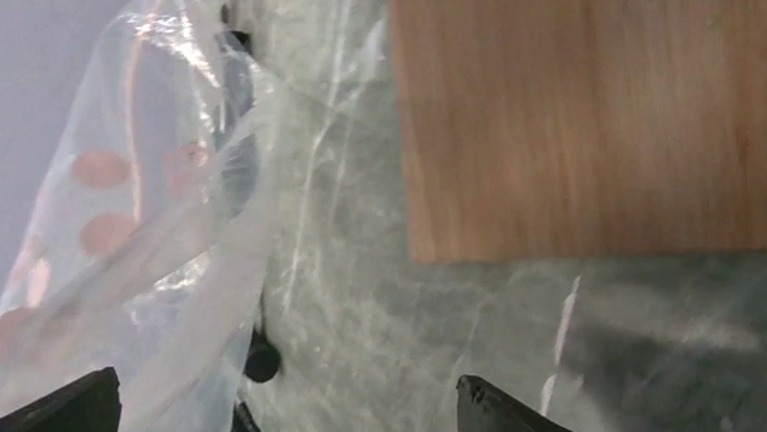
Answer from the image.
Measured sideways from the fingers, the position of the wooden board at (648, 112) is 6.6 centimetres right.
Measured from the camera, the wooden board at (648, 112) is 10.8 centimetres away.
